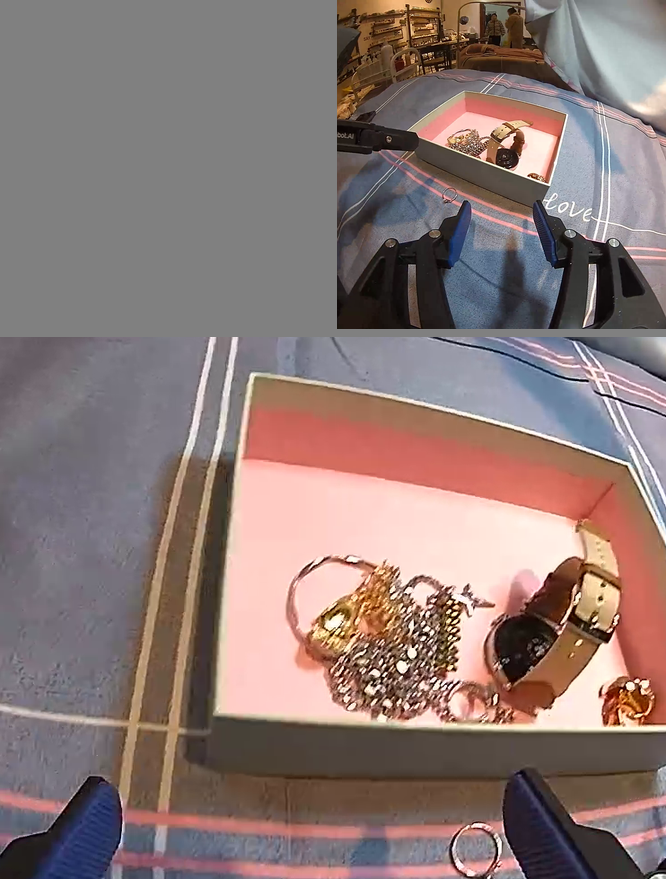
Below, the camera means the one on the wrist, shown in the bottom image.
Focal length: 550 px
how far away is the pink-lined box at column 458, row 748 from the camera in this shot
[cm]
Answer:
16.0 cm
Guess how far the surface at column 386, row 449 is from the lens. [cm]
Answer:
24.7 cm
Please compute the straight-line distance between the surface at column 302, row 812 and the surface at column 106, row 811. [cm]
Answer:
8.2 cm
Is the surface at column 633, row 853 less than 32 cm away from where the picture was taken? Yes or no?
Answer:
yes
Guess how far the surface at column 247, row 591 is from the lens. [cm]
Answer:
21.0 cm
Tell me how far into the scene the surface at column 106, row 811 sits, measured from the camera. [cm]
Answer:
10.2 cm
